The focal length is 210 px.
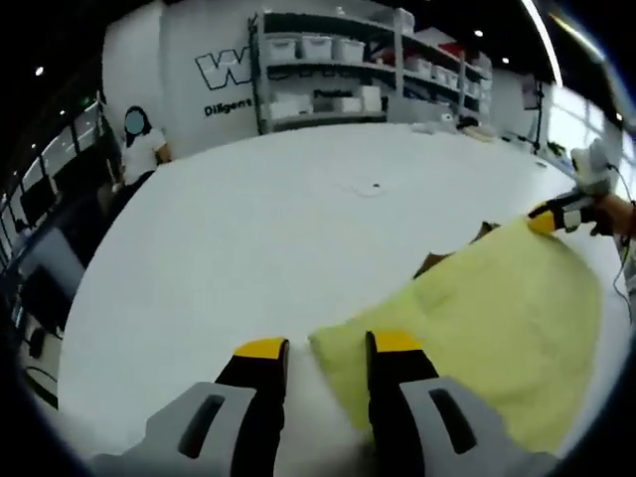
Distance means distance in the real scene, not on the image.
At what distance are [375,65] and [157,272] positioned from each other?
239.6cm

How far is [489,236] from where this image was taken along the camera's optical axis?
0.608 feet

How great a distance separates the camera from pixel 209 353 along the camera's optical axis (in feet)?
0.378

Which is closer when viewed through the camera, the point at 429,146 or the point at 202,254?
the point at 202,254

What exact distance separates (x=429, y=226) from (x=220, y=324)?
0.752 feet

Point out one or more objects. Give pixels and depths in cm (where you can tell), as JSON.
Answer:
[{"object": "white table", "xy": [298, 229], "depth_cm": 22.5}, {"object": "pale yellow garment", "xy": [486, 319], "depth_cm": 11.6}, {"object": "person", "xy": [141, 149]}]

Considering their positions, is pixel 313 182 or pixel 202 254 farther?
pixel 313 182

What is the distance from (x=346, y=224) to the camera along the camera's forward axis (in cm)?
22.7

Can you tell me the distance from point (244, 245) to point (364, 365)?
0.518 ft

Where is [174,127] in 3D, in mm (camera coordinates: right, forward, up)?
(-1550, 1576, 1154)

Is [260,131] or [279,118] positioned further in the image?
[260,131]

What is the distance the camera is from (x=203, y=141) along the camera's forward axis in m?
1.838

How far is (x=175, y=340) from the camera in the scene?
11.9cm

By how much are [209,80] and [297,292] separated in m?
2.446

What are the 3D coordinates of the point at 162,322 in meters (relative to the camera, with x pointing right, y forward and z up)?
(-0.136, 0.130, -0.071)

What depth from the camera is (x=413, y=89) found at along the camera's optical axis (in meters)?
2.535

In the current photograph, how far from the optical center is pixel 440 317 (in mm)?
125

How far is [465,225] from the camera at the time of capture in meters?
0.219
